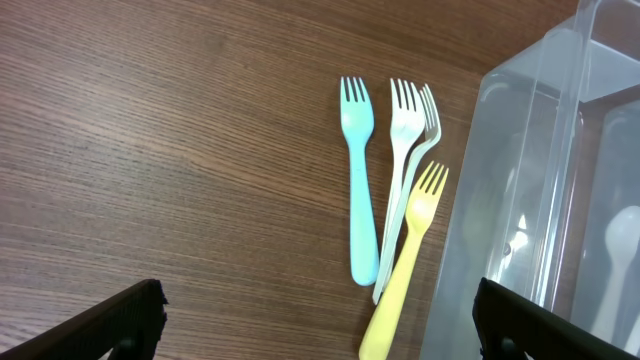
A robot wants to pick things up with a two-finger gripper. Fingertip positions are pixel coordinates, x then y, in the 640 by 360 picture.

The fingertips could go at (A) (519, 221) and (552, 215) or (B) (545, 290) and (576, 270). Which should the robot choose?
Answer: A

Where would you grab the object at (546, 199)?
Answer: [[522, 230], [553, 213]]

